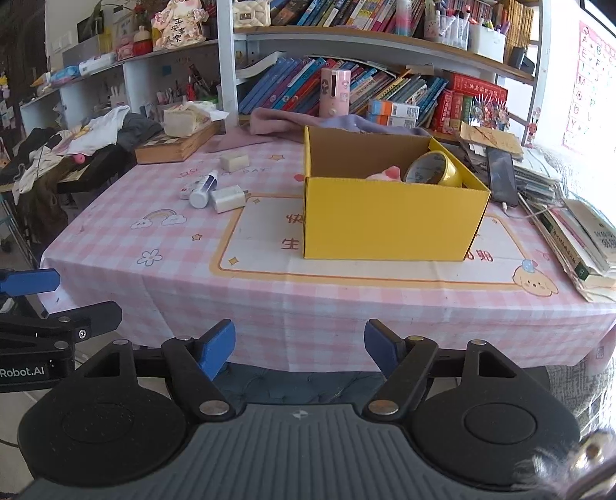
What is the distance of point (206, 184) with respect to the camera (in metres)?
0.487

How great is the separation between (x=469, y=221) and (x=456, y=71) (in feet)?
2.718

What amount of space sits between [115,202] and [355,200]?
49.4 centimetres

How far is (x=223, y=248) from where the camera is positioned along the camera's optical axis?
0.400 meters

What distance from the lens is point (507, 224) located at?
0.469 meters

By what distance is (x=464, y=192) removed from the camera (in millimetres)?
305

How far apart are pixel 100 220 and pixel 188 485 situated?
0.574 m

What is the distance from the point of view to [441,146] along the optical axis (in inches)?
16.91

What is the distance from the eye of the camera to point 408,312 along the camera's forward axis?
0.334 metres

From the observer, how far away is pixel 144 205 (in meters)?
0.499

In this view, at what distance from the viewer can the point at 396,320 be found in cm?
34.2

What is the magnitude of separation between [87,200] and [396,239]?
1.347 m

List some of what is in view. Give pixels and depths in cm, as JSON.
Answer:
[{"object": "yellow cardboard box", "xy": [389, 219], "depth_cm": 33.6}, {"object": "phone", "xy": [500, 177], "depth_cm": 52.8}, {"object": "white bottle", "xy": [203, 189], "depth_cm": 47.0}, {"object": "cream block", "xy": [233, 162], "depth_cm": 58.6}, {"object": "white charger", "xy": [228, 198], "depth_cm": 46.1}, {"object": "pink checked tablecloth", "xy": [308, 304], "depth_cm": 34.3}]

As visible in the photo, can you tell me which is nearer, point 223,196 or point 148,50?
point 223,196

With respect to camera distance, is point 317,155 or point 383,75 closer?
point 317,155

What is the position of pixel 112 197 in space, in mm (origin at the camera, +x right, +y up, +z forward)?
(-410, 129, 530)

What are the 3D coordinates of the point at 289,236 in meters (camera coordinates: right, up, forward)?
(-0.013, 0.029, 0.423)

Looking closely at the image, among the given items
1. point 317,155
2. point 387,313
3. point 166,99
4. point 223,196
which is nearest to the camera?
point 387,313
